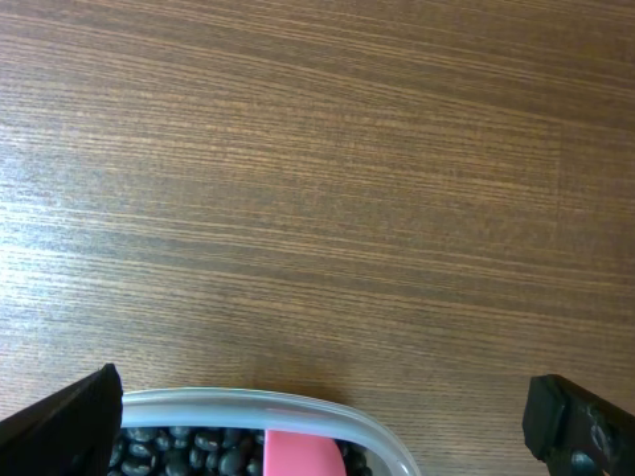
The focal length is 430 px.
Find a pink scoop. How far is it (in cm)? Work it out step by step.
Location: (300, 455)
Edges: (265, 452), (339, 452)
Apparent size = 339 - 265 = 74 px
Actual size: about 3.1 cm
Depth = focal length * actual size / apparent size = 430 * 3.1 / 74 = 18.0 cm
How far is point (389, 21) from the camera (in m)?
0.256
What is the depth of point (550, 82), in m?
0.259
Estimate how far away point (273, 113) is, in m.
0.248
